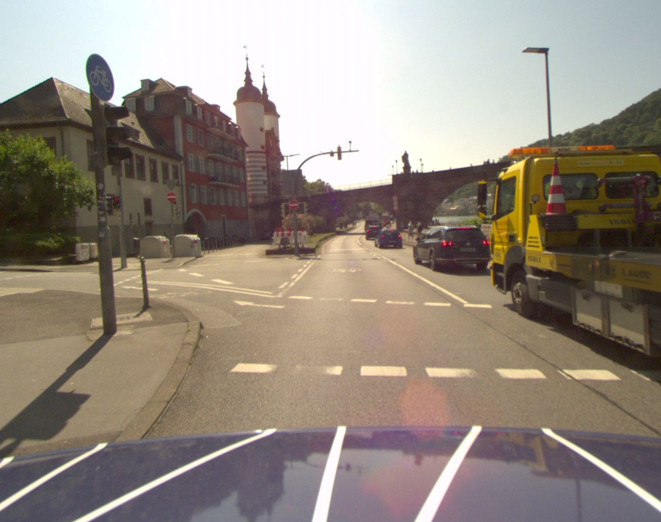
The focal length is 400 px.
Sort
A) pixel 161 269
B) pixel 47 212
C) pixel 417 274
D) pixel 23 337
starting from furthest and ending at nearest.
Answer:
pixel 47 212 > pixel 161 269 > pixel 417 274 > pixel 23 337

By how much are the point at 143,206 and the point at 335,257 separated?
23.6 meters

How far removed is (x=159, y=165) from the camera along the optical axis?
132 feet

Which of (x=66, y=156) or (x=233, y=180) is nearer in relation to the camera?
(x=66, y=156)

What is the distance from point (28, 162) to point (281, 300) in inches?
815

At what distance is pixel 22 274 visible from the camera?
16893 mm

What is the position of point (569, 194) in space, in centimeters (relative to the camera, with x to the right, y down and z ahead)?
(314, -87, 508)

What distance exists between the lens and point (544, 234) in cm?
525

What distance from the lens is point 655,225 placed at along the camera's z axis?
16.7ft

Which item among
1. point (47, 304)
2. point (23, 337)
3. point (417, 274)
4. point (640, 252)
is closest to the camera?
point (640, 252)

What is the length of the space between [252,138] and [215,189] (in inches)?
703

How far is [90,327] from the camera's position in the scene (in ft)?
21.7

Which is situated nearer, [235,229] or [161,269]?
[161,269]

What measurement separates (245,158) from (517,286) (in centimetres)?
6247

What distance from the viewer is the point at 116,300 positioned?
31.3ft

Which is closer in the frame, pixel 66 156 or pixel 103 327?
pixel 103 327

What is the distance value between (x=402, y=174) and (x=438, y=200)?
24.6 ft

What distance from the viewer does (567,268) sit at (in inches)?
183

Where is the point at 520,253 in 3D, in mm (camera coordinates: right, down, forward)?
(2985, -117, 6181)

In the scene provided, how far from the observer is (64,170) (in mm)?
23687

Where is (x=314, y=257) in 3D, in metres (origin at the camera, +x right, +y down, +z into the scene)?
(-0.86, -0.28, 23.22)

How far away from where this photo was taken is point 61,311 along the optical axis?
810 cm

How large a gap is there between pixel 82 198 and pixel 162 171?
18.4 m
